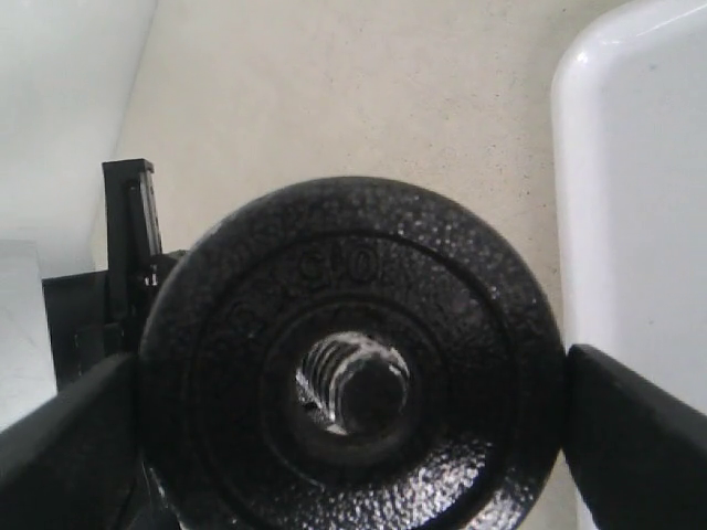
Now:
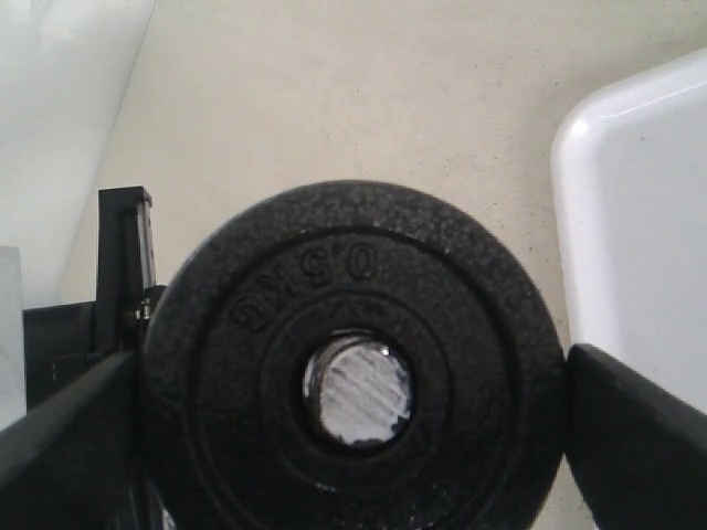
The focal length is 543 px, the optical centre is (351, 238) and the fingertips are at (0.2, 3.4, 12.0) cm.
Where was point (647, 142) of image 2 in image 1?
[656, 73]
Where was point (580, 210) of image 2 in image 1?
[578, 149]
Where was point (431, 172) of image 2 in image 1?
[431, 115]
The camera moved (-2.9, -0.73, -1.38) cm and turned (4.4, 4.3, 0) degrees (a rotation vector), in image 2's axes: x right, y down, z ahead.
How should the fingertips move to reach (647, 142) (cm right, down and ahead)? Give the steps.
Match in image 1: (656, 73)
Lens distortion: small
Corrected for the turn = (656, 73) rotated by (-4.4, -4.3, 0) degrees = (599, 123)
Shift in x = 599 - 647 = -48 px
Pixels from centre = 599 - 351 = 248 px
Depth = (focal length × move right - pixels from centre × move ahead) / shift = (543 × (-2.9) - 248 × (-1.38)) / (-48) = (-1574.7 - (-342.24)) / (-48) = -1232.46 / (-48) = 25.7 cm
Right of the camera ≈ 13.9 cm
Down from the camera ≈ -4.4 cm
Offset = (right, down, depth) - fingertips = (13.9, -4.4, 25.7) - (0.2, 3.4, 12.0) = (13.7, -7.8, 13.7) cm
Would closing now pinch that exact spot? no
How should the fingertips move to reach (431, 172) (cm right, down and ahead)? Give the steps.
Match in image 1: (431, 115)
Lens distortion: small
Corrected for the turn = (431, 115) rotated by (-4.4, -4.3, 0) degrees = (389, 159)
Shift in x = 389 - 431 = -42 px
Pixels from centre = 389 - 351 = 38 px
Depth = (focal length × move right - pixels from centre × move ahead) / shift = (543 × (-2.9) - 38 × (-1.38)) / (-42) = (-1574.7 - (-52.44)) / (-42) = -1522.26 / (-42) = 36.2 cm
Right of the camera = (x - centre x) × depth / focal length = (431 - 351) × 36.2 / 543 = 5.3 cm
Down from the camera = (y - centre y) × depth / focal length = (172 - 238) × 36.2 / 543 = -4.4 cm
Offset = (right, down, depth) - fingertips = (5.3, -4.4, 36.2) - (0.2, 3.4, 12.0) = (5.1, -7.8, 24.2) cm
Would closing now pinch that exact spot? no
